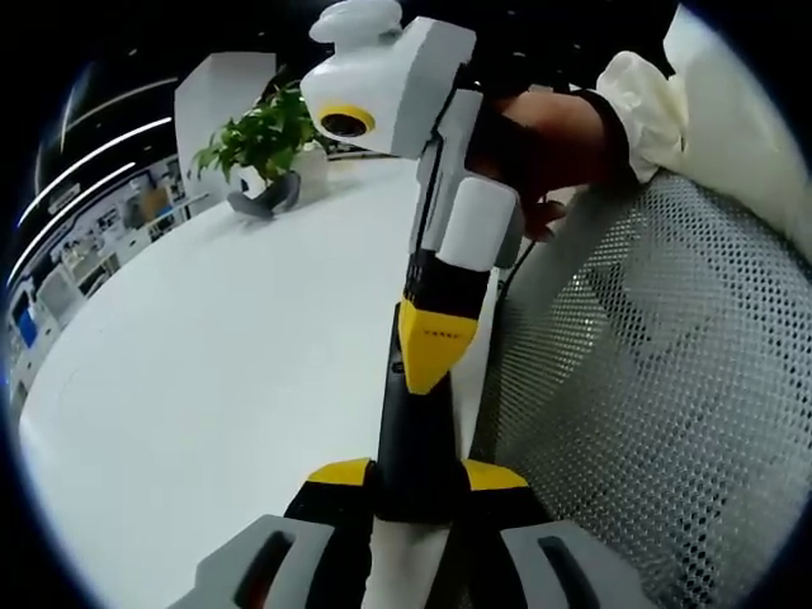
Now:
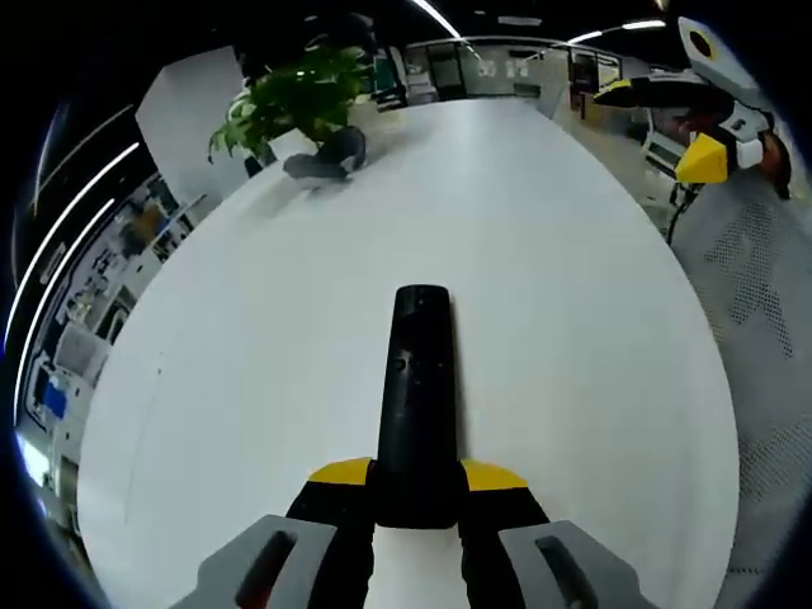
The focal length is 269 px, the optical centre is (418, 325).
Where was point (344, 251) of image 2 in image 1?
[219, 278]
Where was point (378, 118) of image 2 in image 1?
[324, 166]
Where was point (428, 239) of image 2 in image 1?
[262, 278]
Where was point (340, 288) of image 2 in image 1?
[198, 303]
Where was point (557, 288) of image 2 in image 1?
[301, 329]
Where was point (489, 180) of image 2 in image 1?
[353, 234]
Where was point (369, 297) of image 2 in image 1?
[204, 312]
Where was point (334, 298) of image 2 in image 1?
[192, 308]
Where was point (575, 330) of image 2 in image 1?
[283, 364]
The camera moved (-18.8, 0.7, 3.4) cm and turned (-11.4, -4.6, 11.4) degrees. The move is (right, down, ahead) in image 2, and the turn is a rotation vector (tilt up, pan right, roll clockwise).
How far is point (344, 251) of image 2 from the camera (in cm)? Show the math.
Same point in image 1: (219, 278)
Lens distortion: too large to triangulate
Depth ≈ 26.6 cm
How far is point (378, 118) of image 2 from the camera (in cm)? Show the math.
Same point in image 1: (324, 166)
Lens distortion: too large to triangulate
Depth ≈ 44.1 cm
